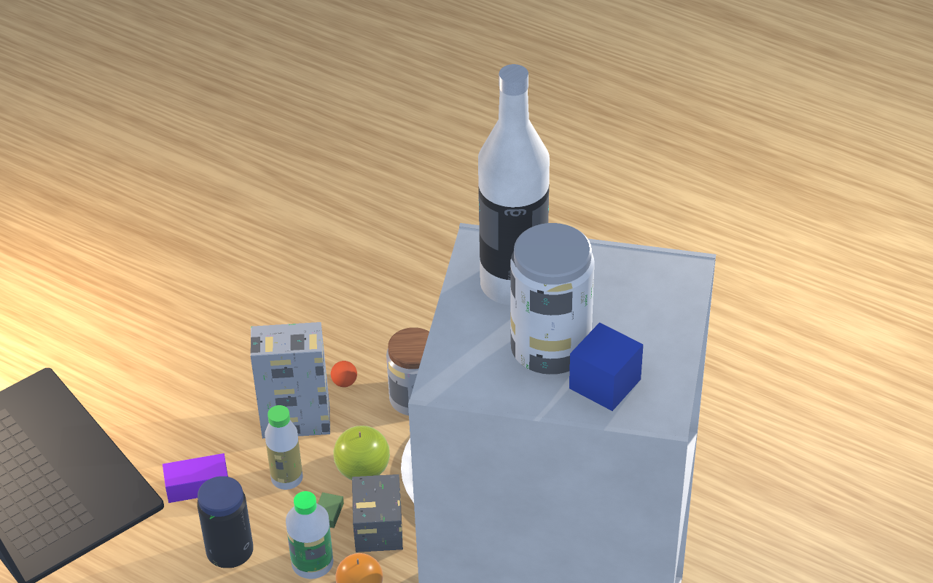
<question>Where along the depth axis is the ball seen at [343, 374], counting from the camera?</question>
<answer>288 centimetres</answer>
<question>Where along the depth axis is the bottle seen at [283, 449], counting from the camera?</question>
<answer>271 centimetres</answer>
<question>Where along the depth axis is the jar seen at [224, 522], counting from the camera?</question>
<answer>260 centimetres</answer>
